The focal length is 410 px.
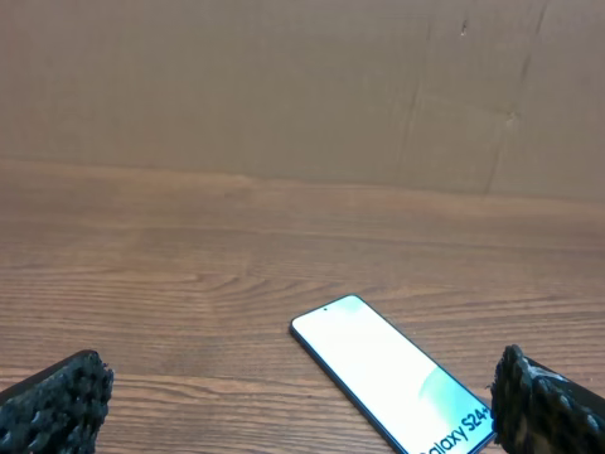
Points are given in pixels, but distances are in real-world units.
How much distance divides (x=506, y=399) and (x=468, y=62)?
56.1 cm

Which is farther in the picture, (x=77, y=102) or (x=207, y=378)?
(x=77, y=102)

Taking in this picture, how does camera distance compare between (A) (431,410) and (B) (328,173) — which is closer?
(A) (431,410)

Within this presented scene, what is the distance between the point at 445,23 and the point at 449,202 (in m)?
0.241

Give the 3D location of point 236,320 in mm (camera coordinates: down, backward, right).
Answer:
(80, -349, -56)

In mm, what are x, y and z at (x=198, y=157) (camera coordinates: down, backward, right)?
(-104, -610, -154)

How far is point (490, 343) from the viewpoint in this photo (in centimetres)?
34.9

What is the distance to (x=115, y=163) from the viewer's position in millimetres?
614

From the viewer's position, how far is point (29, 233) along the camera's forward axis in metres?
0.438

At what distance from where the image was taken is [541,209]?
1.969ft

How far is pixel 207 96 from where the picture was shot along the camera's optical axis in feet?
1.868

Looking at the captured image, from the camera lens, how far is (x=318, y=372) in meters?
0.307

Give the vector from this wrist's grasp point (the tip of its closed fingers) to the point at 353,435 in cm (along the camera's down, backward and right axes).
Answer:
(10.2, -17.0, 3.3)

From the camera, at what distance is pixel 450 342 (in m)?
0.347

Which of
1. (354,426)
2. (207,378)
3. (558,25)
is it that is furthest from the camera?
(558,25)

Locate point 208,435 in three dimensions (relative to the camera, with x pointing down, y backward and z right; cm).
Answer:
(13.2, -25.8, -5.9)

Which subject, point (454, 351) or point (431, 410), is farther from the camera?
point (454, 351)

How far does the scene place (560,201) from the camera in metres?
0.634

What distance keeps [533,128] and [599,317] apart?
31.4cm

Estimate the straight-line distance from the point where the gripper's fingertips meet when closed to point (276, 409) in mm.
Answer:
204

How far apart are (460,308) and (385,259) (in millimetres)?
97

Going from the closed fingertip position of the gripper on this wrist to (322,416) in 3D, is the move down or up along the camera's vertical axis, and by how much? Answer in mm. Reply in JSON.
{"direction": "down", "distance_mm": 94}

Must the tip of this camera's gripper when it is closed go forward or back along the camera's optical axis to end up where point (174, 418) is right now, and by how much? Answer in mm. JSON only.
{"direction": "forward", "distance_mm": 171}

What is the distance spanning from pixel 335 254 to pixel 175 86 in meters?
0.325

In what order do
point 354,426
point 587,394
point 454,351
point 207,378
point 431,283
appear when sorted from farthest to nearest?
point 431,283 > point 454,351 > point 207,378 > point 354,426 > point 587,394

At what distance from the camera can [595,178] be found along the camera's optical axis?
2.072 ft

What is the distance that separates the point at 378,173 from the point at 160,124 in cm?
32.8
